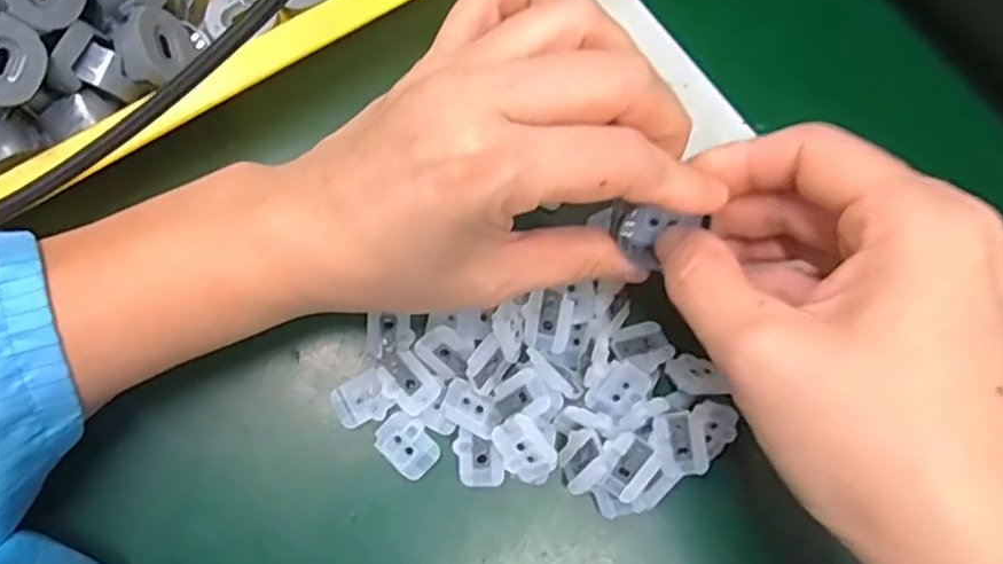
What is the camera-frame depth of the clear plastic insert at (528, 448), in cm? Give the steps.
Edge pixels: (500, 424), (544, 481)
Real size across the view ≈ 2.4 cm
Apparent size = √((544 − 500)² + (481 − 424)²) = 72 px
Focal length ≈ 680 px
Distance from the camera = focal length × real size ÷ apparent size = 680 × 2.4 ÷ 72 = 22.7 cm
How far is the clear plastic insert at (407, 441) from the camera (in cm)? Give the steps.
Edge pixels: (385, 419), (431, 468)
Real size across the view ≈ 2.3 cm
Apparent size = √((431 − 385)² + (468 − 419)²) = 67 px
Distance from the camera = focal length × real size ÷ apparent size = 680 × 2.3 ÷ 67 = 23.3 cm
